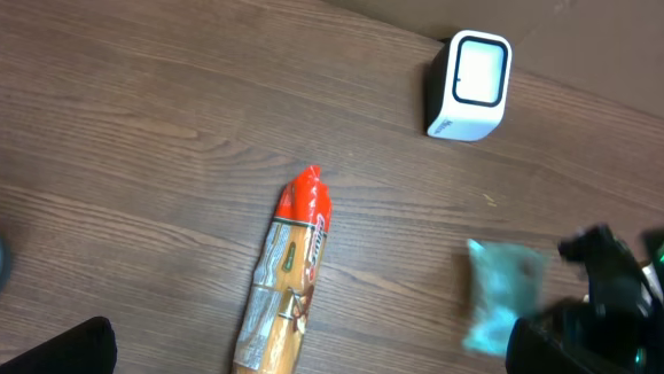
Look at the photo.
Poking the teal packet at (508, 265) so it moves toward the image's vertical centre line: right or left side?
Right

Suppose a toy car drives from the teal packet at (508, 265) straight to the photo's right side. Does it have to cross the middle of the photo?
No

